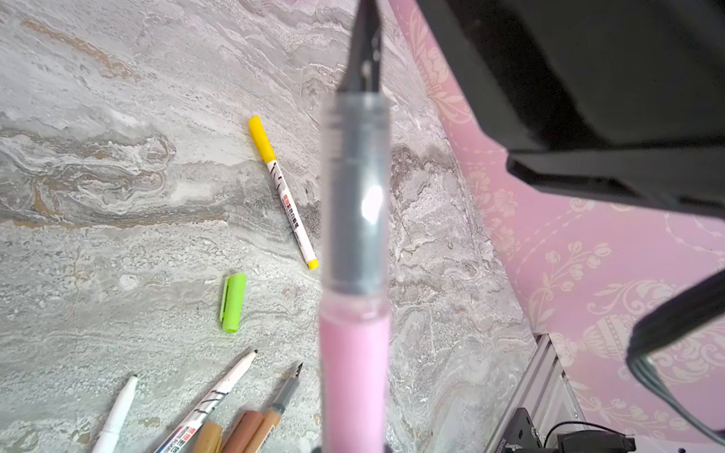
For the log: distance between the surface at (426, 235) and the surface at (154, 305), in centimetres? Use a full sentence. distance from the surface at (426, 235) to the surface at (154, 305) is roughly 35.8 centimetres
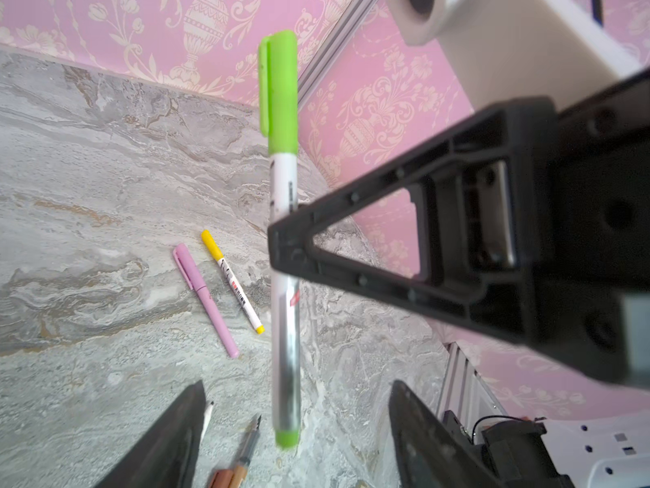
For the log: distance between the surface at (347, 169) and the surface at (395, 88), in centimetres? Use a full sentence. distance from the surface at (347, 169) to the surface at (395, 88) is roughly 20.8 centimetres
